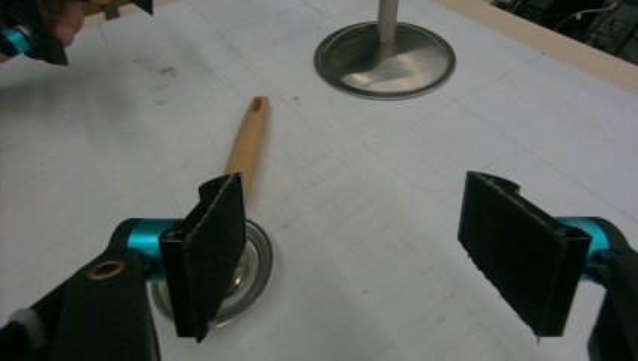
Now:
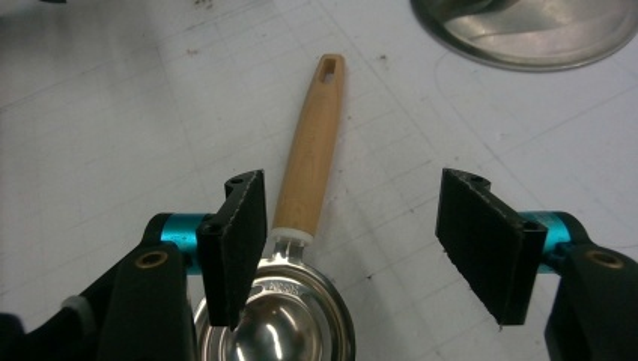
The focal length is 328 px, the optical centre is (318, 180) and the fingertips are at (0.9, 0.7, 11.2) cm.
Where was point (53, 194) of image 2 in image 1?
[45, 202]
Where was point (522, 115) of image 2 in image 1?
[386, 124]
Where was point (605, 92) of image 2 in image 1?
[435, 108]
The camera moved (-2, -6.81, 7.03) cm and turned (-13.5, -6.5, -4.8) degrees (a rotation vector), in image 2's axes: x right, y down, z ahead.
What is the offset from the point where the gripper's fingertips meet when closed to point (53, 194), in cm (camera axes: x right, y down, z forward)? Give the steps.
Match in image 1: (45, 202)
Lens distortion: small
With the camera's turn undone = (45, 202) rotated by (13.5, 6.5, 4.8) degrees = (101, 105)
Parallax in y = 105 - 194 = -89 px
Pixels from centre = 105 - 180 = -75 px
Depth = (focal length * move down - pixels from centre * move ahead) / parallax = (328 * (-6.81) - (-75) * 7.03) / (-89) = (-2233.68 - (-527.25)) / (-89) = -1706.43 / (-89) = 19.2 cm
Right of the camera: about -15.7 cm
Down from the camera: about 0.9 cm
From the fingertips = (right, down, depth) - fingertips = (-15.7, 0.9, 19.2) - (0.9, 0.7, 11.2) = (-16.6, 0.2, 8.0) cm
If I closed now, would that point be between the fingertips? no
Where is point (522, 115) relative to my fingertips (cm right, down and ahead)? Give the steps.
Match in image 1: (386, 124)
Lens distortion: small
With the camera's turn undone = (386, 124) rotated by (13.5, 6.5, 4.8) degrees = (441, 45)
Parallax in x = 441 - 522 = -81 px
Pixels from centre = 441 - 318 = 123 px
Depth = (focal length * move right - pixels from centre * move ahead) / parallax = (328 * (-2) - 123 * 7.03) / (-81) = (-656 - 864.69) / (-81) = -1520.69 / (-81) = 18.8 cm
Right of the camera = (x - centre x) * depth / focal length = (522 - 318) * 18.8 / 328 = 11.7 cm
Down from the camera = (y - centre y) * depth / focal length = (115 - 180) * 18.8 / 328 = -3.7 cm
From the fingertips = (right, down, depth) - fingertips = (11.7, -3.7, 18.8) - (0.9, 0.7, 11.2) = (10.8, -4.4, 7.6) cm
If I closed now, would that point be between the fingertips? no
